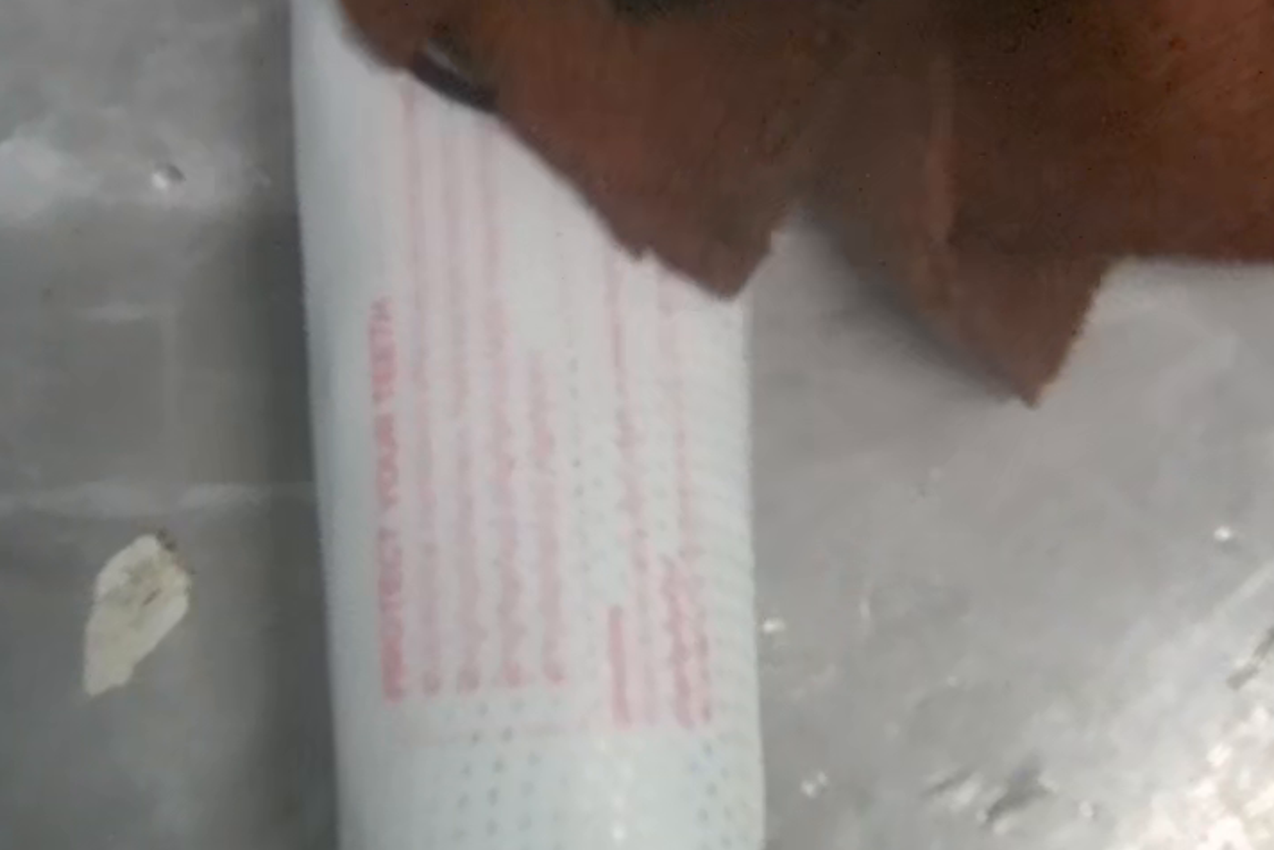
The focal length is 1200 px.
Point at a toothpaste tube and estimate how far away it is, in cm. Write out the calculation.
Pixel: (528, 378)
Edge pixels: (331, 675), (754, 649)
Size in the image = sqrt((754 - 331)^2 + (675 - 649)^2) = 424 px
Real size: about 3.1 cm
Depth = focal length * real size / size in the image = 1200 * 3.1 / 424 = 8.8 cm
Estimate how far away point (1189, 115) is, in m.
0.091
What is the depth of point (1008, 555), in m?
0.110
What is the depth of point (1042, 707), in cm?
10.7
